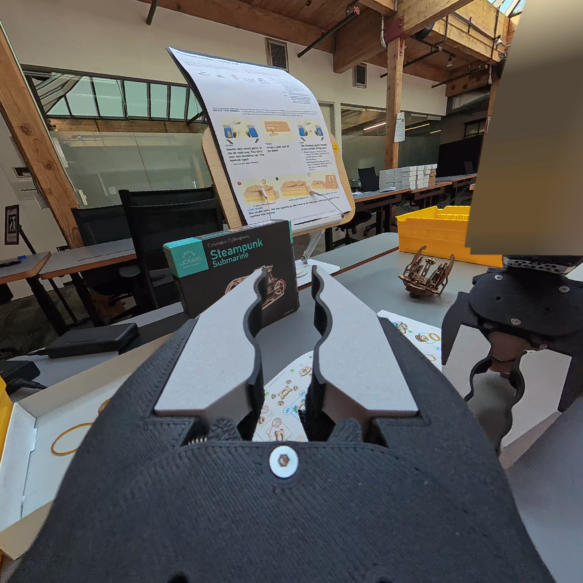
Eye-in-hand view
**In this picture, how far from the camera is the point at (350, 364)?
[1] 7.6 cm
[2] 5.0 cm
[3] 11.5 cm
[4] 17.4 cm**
[1]

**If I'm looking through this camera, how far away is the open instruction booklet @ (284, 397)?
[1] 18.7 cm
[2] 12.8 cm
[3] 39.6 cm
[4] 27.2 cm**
[4]

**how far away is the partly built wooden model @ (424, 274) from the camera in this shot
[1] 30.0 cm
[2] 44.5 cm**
[2]

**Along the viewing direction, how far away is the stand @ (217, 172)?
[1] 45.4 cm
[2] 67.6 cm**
[1]

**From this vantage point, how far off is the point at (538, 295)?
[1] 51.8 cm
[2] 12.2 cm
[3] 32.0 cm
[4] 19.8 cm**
[4]

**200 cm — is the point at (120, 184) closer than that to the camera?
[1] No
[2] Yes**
[1]

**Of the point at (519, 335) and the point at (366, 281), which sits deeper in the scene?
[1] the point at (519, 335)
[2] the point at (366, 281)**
[2]

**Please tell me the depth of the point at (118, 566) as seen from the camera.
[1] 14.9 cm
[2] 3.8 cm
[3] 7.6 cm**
[2]

